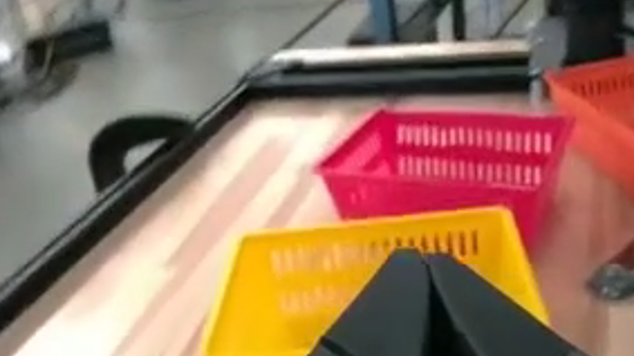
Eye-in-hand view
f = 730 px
Query: depth of the surface at column 92, row 278
a) 53 cm b) 25 cm
Result: a
Query: the camera and the surface at column 294, row 332 less than 20 cm apart?
a) Yes b) No
Result: b
Query: distance from camera to the surface at column 328, row 108?
a) 51 cm b) 79 cm
Result: b
Query: Am I right that the surface at column 110, row 108 is closer to the camera than the surface at column 173, row 245, or not?
a) No b) Yes
Result: a
